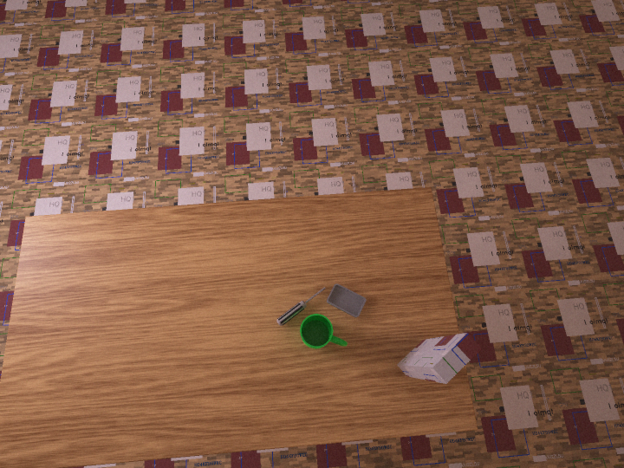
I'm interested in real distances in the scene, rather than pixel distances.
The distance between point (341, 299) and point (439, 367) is 319mm.
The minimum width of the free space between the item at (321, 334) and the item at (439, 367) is 120mm.
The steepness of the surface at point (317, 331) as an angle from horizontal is 0°.
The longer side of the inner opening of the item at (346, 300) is 75mm.
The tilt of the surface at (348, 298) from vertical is 89°.
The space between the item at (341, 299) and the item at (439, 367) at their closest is 132mm.
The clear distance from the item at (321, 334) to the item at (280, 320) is 26mm.
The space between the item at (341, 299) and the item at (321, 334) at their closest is 41mm.
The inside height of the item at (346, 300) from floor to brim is 8mm.
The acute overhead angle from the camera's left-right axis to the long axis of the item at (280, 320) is 37°.
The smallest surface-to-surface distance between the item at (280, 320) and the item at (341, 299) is 14mm.
